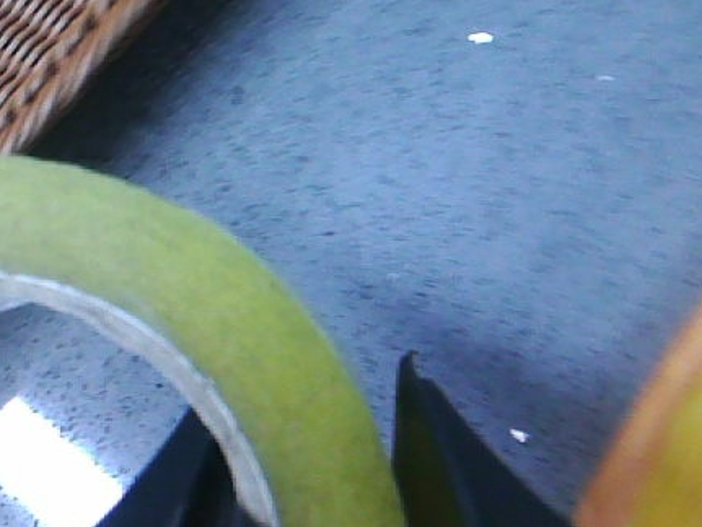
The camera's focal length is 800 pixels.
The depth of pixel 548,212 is 31.2 cm.
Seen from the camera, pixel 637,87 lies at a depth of 32.6 cm.
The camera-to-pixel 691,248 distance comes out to 30.8 cm.
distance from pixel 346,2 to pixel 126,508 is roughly 29.2 cm
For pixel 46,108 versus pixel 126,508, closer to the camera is pixel 126,508.
